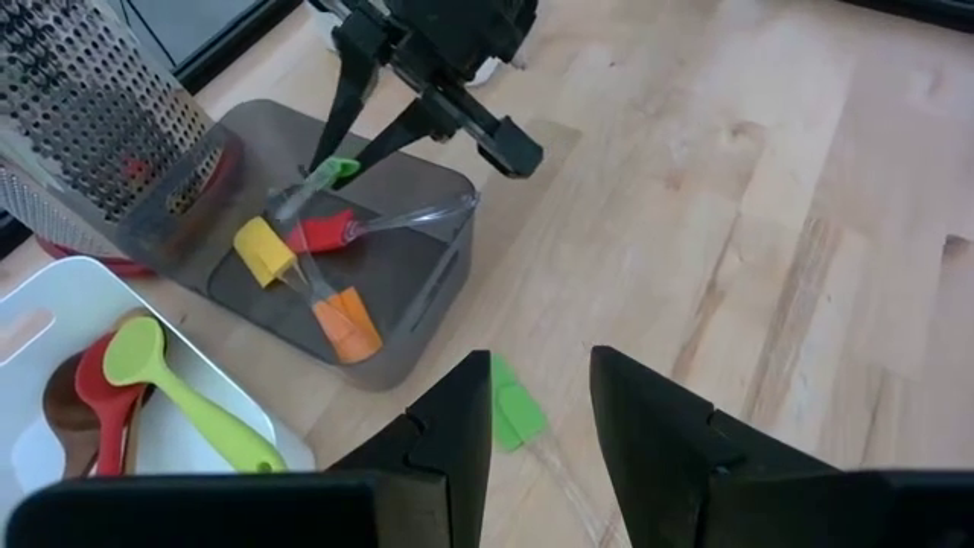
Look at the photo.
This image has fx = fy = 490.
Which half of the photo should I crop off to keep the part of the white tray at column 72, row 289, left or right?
right
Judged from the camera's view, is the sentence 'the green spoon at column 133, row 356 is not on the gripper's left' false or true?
false
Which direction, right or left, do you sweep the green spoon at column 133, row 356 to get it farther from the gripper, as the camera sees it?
left
